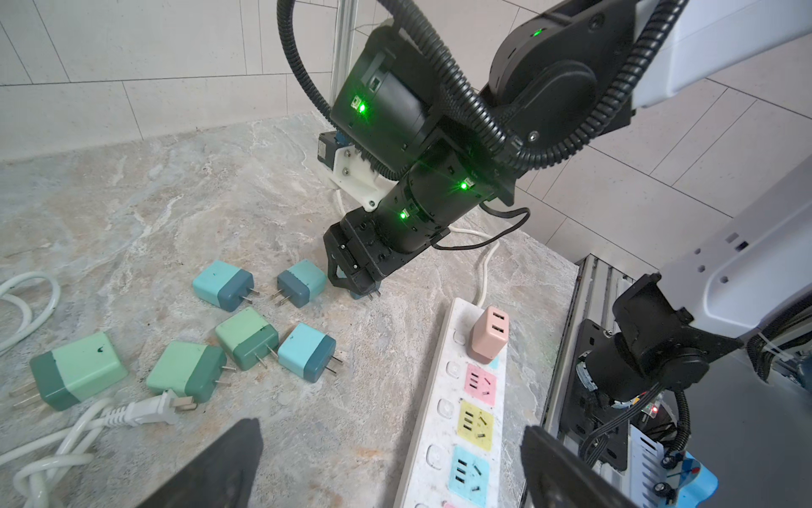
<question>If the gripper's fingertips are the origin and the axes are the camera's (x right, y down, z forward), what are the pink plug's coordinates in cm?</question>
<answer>(10.5, 0.7, 20.2)</answer>
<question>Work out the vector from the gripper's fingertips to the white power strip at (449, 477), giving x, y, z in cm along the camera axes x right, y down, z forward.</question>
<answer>(4.9, 11.2, 14.4)</answer>
